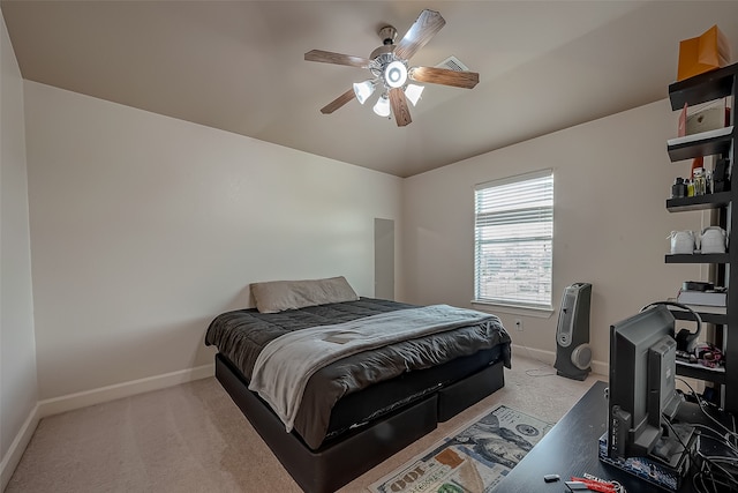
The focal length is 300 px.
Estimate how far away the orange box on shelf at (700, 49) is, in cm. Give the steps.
Edge pixels: (677, 64), (729, 47)
Actual size ≈ 25.2 cm
Size in the image = √((729 - 677)² + (64 - 47)²) = 55 px
Distance = focal length · actual size / size in the image = 300 · 25.2 / 55 = 137.5 cm
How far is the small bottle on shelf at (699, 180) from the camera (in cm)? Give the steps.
Edge pixels: (698, 168), (700, 195)
Actual size ≈ 12.4 cm
Size in the image = √((700 - 698)² + (195 - 168)²) = 27 px
Distance = focal length · actual size / size in the image = 300 · 12.4 / 27 = 137.8 cm
